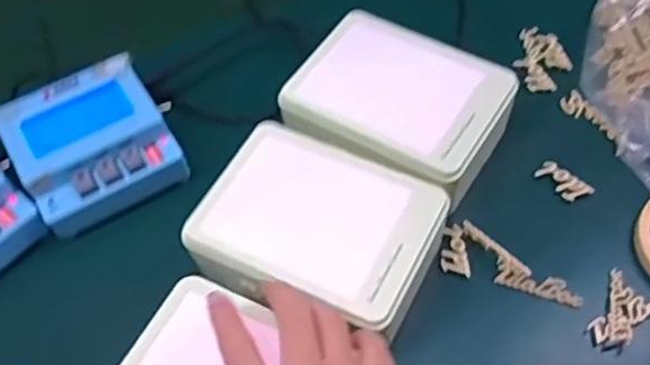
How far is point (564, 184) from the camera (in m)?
0.445
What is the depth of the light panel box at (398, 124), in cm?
44.8
